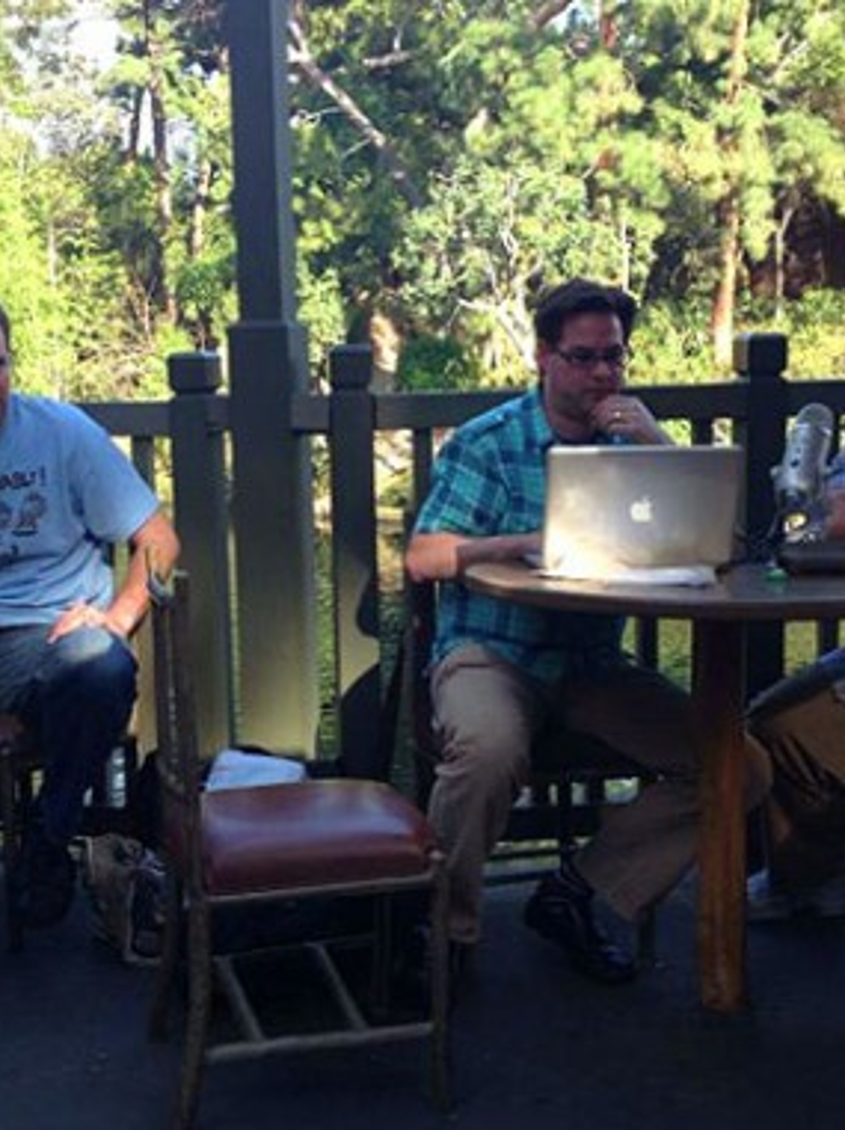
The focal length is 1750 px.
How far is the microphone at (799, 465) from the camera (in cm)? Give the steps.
Edges: (818, 402), (790, 514)
Real size parallel to the image plane ≈ 20.6 cm
Size in the image = √((818 − 790)² + (514 − 402)²) = 115 px
Depth = focal length × real size ÷ size in the image = 1750 × 20.6 ÷ 115 = 313.5 cm
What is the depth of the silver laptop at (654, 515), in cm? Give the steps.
Edges: (544, 515), (741, 515)
Real size parallel to the image plane ≈ 33.3 cm
Size in the image = 741 − 544 = 197 px
Depth = focal length × real size ÷ size in the image = 1750 × 33.3 ÷ 197 = 295.8 cm
